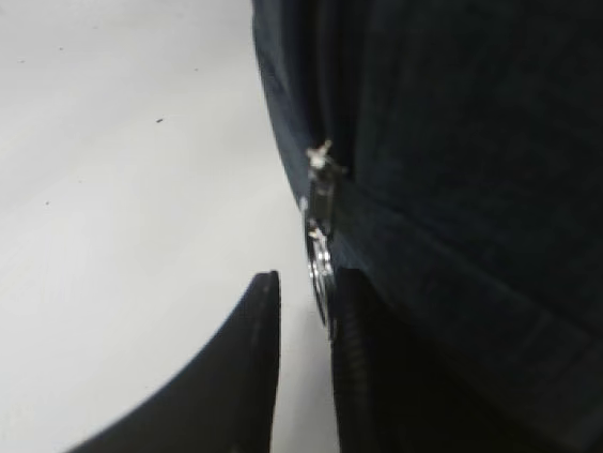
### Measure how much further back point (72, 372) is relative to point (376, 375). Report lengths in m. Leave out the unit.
0.096

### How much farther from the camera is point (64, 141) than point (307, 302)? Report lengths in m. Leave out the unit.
0.048

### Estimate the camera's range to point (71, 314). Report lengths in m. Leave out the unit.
0.186

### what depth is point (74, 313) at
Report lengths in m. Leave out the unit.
0.186

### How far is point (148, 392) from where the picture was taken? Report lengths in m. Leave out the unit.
0.170

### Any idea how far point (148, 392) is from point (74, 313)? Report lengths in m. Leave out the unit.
0.041

